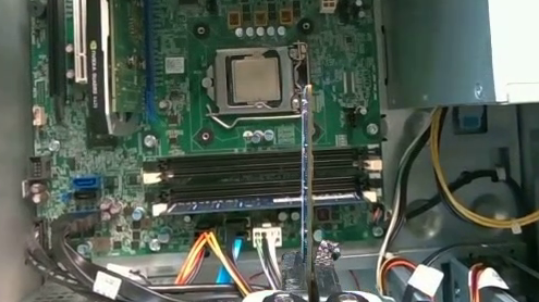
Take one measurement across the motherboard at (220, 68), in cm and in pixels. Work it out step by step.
True span ≈ 24.3 cm
Opposite edges: (32, 67), (377, 70)
Span in the image = sqrt((377 - 32)^2 + (70 - 67)^2) = 345 px
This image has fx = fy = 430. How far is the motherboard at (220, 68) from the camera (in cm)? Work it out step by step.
Distance = focal length * true span / span in the image = 430 * 24.3 / 345 = 30.3 cm
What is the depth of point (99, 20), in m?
0.233
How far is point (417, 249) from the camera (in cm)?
31.7
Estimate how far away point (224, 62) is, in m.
0.302
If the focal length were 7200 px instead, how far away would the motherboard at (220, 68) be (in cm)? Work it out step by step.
Distance = focal length * true span / span in the image = 7200 * 24.3 / 345 = 507.1 cm
